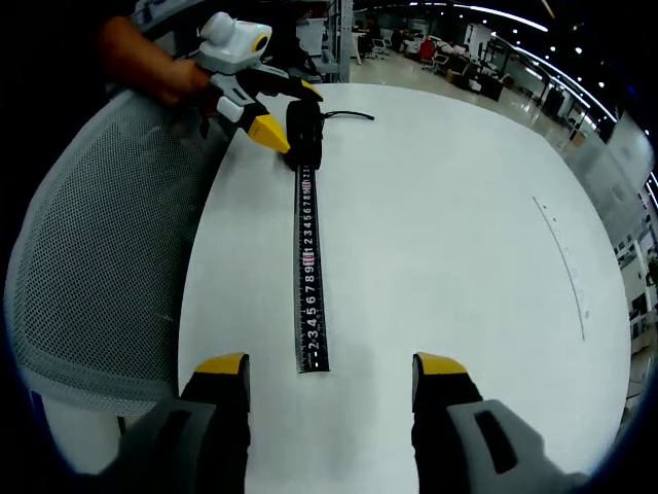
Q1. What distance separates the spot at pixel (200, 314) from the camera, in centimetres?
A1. 18.5 centimetres

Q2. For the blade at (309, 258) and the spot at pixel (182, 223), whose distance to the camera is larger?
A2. The spot at pixel (182, 223)

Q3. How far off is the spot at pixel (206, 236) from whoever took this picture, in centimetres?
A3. 22.8 centimetres

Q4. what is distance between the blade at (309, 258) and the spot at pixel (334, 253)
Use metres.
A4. 0.030 metres

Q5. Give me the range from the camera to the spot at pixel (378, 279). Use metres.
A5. 0.205 metres

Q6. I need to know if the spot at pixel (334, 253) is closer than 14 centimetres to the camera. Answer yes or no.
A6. No

